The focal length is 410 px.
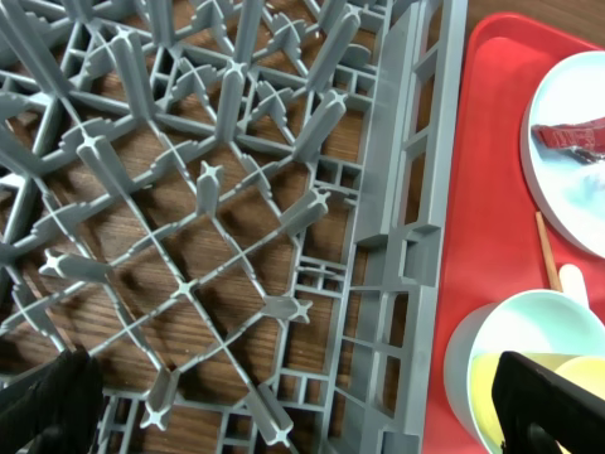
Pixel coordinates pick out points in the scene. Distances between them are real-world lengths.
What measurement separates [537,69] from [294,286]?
290 mm

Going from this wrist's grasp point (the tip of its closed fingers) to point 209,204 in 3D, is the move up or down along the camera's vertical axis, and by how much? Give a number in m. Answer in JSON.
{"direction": "up", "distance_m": 0.046}

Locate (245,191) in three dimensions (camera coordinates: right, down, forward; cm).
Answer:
(-3.9, -2.4, 27.6)

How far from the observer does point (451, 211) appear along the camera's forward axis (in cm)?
31.3

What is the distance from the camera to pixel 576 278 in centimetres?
32.4

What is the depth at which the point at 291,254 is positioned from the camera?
274 millimetres

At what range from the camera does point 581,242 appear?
0.318 metres

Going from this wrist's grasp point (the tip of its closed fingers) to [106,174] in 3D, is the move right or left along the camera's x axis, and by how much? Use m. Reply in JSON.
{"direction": "left", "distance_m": 0.097}

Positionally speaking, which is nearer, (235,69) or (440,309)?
(235,69)

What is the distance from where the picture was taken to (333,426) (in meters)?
0.256

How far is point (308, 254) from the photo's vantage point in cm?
27.8

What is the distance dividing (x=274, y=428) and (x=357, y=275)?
12.3 centimetres

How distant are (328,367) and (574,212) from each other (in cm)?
24.2

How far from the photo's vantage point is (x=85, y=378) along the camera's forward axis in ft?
0.290

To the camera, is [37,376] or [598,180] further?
[598,180]

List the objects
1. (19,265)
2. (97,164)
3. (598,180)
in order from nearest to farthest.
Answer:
(97,164)
(19,265)
(598,180)

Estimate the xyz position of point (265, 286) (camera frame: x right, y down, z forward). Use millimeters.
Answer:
(-24, 39, 267)

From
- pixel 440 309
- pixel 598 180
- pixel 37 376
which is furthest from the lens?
pixel 598 180

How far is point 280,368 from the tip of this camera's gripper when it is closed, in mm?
167

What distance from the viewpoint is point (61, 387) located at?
0.261 ft

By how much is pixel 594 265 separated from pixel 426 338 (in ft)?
0.786

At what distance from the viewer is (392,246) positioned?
226 millimetres

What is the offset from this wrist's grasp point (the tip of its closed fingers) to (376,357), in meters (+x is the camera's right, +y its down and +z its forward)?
(0.041, 0.035, 0.123)

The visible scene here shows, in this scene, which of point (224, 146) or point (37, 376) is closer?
point (37, 376)

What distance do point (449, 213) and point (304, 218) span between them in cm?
14.9

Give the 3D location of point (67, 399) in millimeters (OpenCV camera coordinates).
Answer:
(-48, 35, 82)

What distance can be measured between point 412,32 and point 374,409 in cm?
22.5
